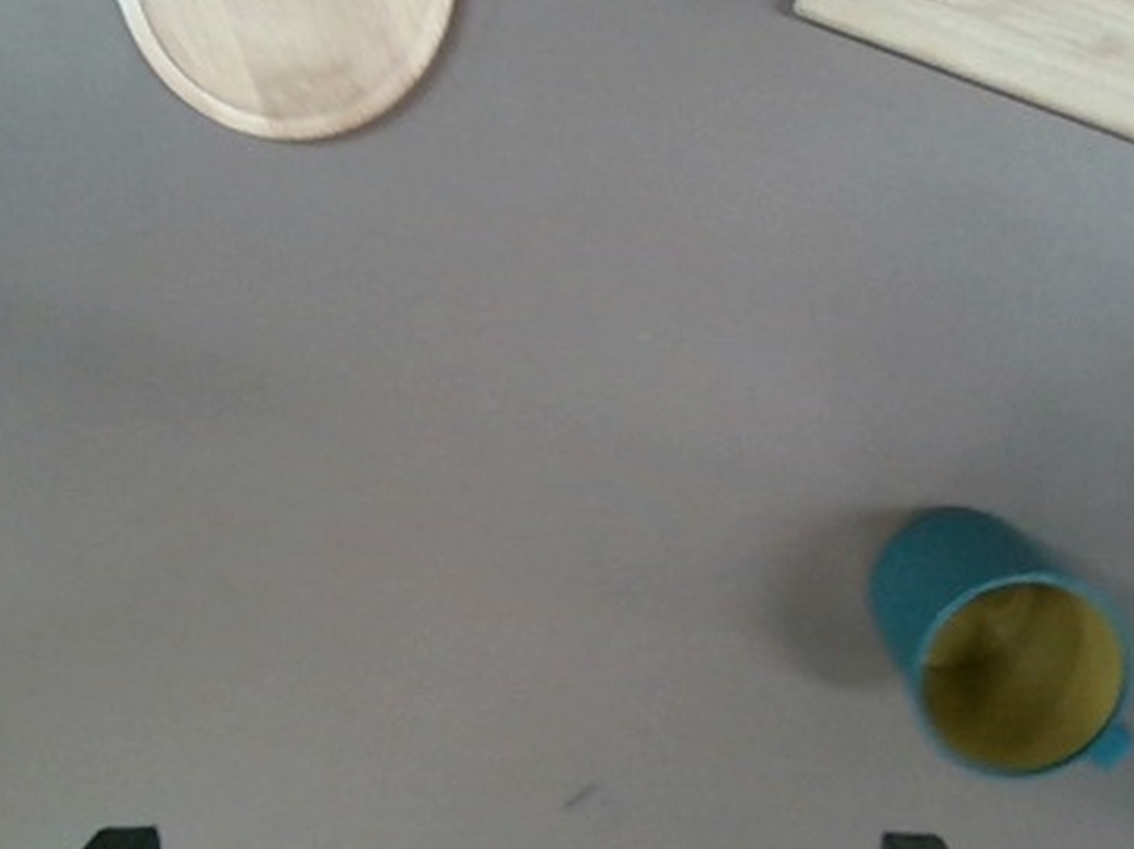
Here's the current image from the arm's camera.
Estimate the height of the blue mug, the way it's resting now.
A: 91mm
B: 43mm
A

